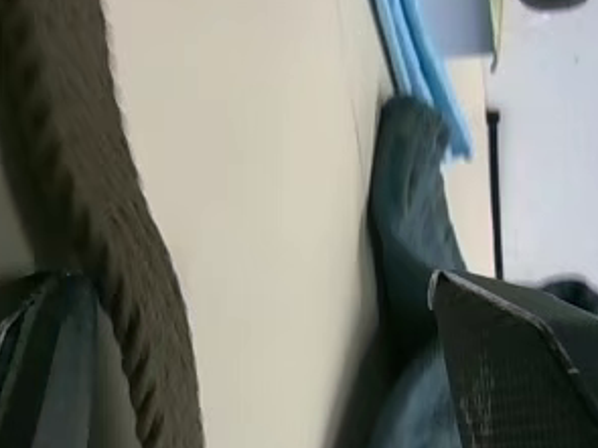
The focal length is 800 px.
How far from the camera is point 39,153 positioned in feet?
0.29

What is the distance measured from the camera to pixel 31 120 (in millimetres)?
88

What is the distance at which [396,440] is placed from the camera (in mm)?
232

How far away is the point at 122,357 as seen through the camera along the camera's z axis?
0.09 metres

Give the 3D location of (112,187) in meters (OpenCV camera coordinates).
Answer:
(-0.023, -0.004, 0.096)

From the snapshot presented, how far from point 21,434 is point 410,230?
0.23 meters

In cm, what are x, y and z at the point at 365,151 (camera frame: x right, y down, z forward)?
(2.3, -2.6, 28.9)

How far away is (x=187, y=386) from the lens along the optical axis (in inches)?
4.18

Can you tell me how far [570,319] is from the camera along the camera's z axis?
0.08 meters

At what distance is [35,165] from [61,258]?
0.01m

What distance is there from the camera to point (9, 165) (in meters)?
0.09

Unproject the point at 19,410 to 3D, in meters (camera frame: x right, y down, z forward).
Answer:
(-0.023, 0.015, 0.063)

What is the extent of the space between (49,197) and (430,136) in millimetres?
258

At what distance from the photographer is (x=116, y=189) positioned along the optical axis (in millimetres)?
96

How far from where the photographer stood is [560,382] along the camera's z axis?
70 millimetres
